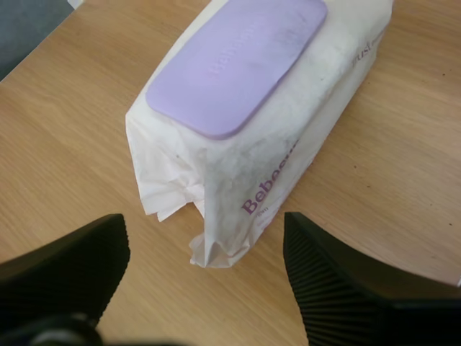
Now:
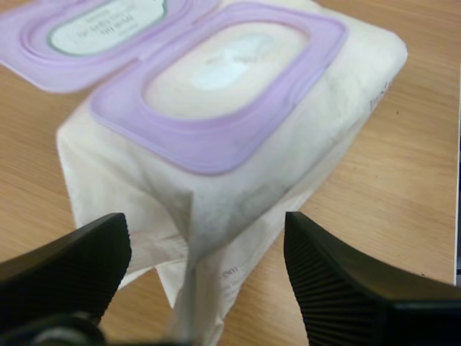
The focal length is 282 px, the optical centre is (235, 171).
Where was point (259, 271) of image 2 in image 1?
[302, 188]
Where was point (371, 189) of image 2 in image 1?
[422, 145]
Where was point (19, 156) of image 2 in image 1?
hidden
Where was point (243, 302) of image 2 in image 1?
[285, 205]
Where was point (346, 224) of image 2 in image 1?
[387, 169]
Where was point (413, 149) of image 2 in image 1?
out of view
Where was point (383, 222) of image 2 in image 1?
[424, 174]
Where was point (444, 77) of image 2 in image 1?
out of view
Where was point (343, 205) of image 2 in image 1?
[389, 154]
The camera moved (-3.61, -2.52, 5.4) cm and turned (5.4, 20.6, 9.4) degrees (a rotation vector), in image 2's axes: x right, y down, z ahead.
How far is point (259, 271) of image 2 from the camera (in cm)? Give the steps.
In image 1: (302, 188)
Lens distortion: small
Without the rotation = (302, 188) rotated by (-5.4, -20.6, -9.4) degrees = (204, 212)
Disparity in y = 212 − 271 = -59 px
Pixels from centre = 212 − 171 = 41 px
Depth = (focal length × move down − pixels from centre × move ahead) ÷ disparity = (282 × (-2.52) − 41 × 5.4) ÷ (-59) = (-710.64 − 221.4) ÷ (-59) = -932.04 ÷ (-59) = 15.8 cm
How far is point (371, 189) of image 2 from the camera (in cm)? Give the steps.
In image 1: (422, 145)
Lens distortion: small
Without the rotation = (422, 145) rotated by (-5.4, -20.6, -9.4) degrees = (296, 156)
Disparity in x = 296 − 371 = -75 px
Pixels from centre = 296 − 235 = 61 px
Depth = (focal length × move right − pixels from centre × move ahead) ÷ disparity = (282 × (-3.61) − 61 × 5.4) ÷ (-75) = (-1018.02 − 329.4) ÷ (-75) = -1347.42 ÷ (-75) = 18.0 cm
